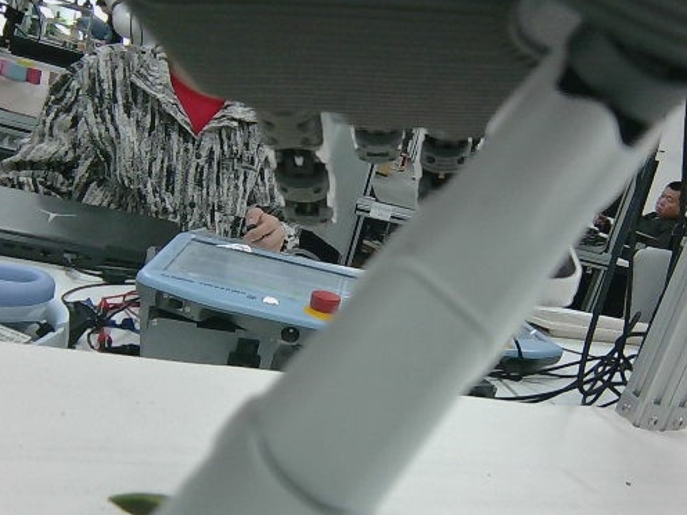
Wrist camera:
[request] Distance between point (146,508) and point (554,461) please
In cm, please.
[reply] Somewhere around 29.8cm.
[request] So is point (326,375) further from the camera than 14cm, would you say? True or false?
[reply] False
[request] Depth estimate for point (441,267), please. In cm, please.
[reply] Point (441,267) sits about 7.6cm away.
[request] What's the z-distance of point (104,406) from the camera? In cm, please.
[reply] Point (104,406) sits about 38.4cm away.
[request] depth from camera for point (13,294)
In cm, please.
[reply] It's 59.5cm away.
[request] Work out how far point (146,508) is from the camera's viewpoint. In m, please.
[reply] Its depth is about 0.305m.
